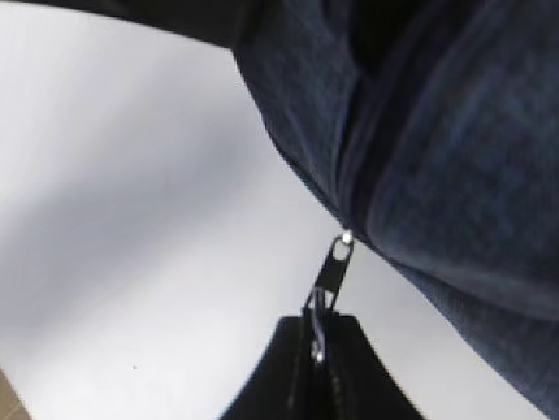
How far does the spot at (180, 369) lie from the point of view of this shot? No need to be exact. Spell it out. twenty-six centimetres
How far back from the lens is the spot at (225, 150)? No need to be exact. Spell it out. twenty-nine centimetres
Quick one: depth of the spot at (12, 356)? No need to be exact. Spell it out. twenty-nine centimetres
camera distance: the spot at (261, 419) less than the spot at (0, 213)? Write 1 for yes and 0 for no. 1
